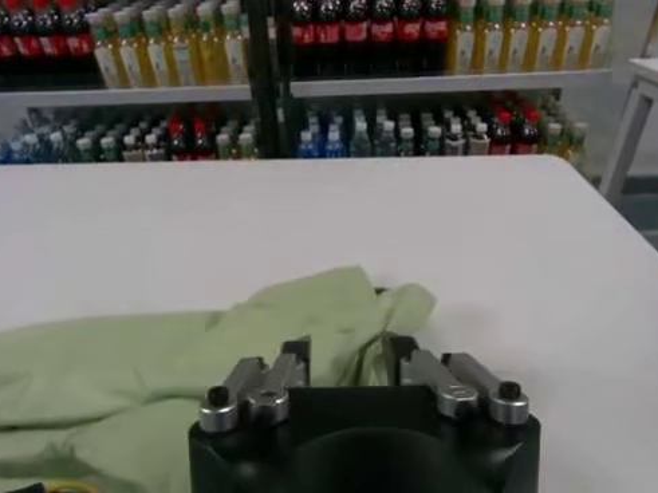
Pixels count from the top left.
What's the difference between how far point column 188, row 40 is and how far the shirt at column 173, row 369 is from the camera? Compared with the shirt at column 173, row 369, point column 188, row 40 is farther from the lens by 906 millimetres.
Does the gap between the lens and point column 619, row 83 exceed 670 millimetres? yes
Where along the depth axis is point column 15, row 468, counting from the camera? In this image, the depth of point column 15, row 468 is roughly 256 millimetres.
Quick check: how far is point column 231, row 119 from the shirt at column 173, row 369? Point column 231, row 119 and the shirt at column 173, row 369 are 1265 millimetres apart.
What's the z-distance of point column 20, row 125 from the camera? Point column 20, row 125 has a depth from the camera of 1528 millimetres.
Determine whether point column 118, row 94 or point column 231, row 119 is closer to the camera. Of point column 118, row 94 and point column 231, row 119, the shallower in depth is point column 118, row 94.
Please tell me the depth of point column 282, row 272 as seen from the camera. The depth of point column 282, row 272 is 410 millimetres.
